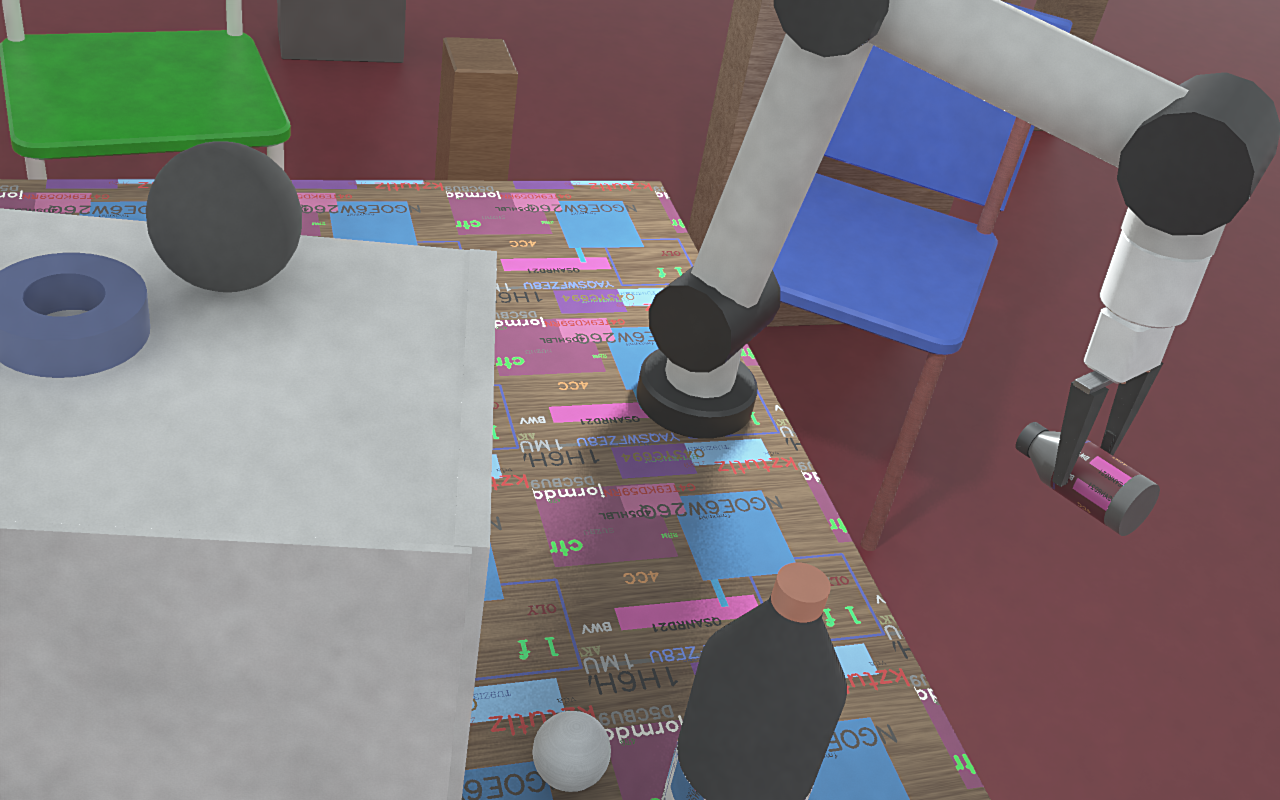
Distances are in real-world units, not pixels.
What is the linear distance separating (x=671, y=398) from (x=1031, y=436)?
0.343 meters

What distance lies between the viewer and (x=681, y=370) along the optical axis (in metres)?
1.281

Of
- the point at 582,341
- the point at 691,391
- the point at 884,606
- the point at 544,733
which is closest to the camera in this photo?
the point at 544,733

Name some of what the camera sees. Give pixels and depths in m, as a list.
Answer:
- ball [224,216]: 0.551 m

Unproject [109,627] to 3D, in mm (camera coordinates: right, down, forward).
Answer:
(-204, 87, 500)

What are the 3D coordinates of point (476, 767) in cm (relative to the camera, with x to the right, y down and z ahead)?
(-12.0, 27.0, 95.6)

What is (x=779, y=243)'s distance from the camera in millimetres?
1184

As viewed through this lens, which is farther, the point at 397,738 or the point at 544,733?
the point at 544,733

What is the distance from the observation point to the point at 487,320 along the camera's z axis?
608 mm

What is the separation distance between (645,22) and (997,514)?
2212 millimetres

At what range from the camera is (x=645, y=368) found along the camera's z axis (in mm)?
1314

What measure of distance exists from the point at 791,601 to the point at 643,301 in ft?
2.632

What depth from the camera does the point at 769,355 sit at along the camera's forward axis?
2722 millimetres

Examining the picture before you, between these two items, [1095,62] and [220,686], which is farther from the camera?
[1095,62]

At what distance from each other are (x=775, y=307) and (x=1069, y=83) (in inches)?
15.62

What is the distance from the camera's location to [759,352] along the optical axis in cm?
272.5

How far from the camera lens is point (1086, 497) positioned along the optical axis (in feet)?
3.612

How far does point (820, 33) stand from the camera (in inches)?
40.14
